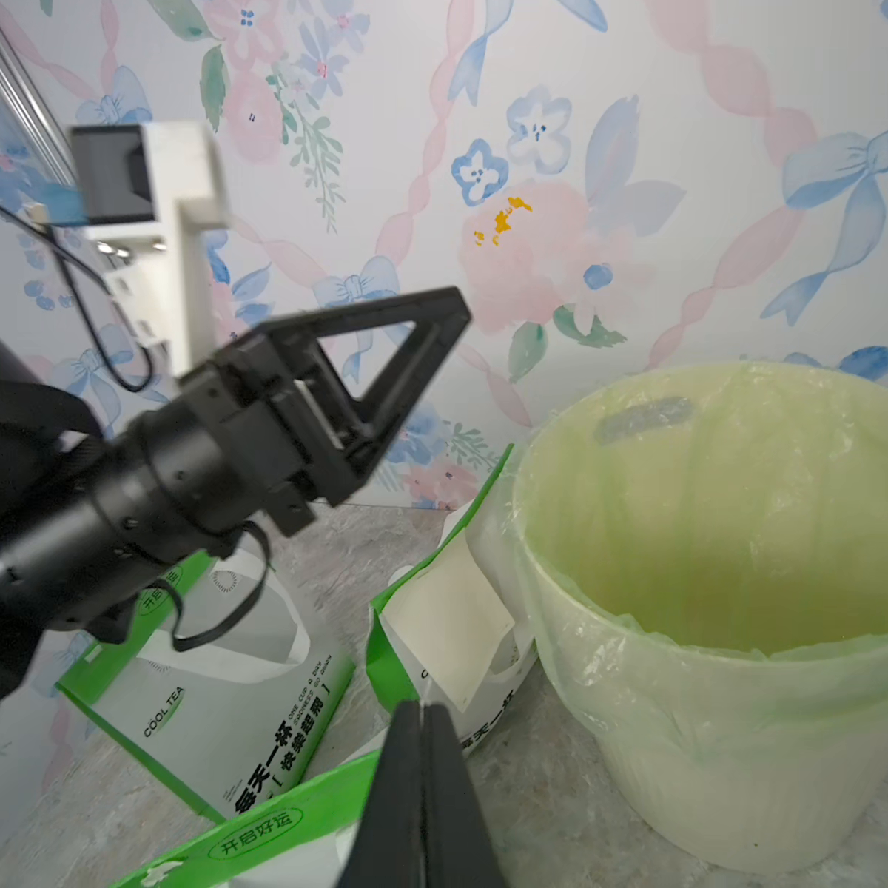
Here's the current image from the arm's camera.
What would you say the width of the plain white rectangular paper receipt at (445, 612) is? Tell me briefly. In reality, the plain white rectangular paper receipt at (445, 612) is 90mm wide.
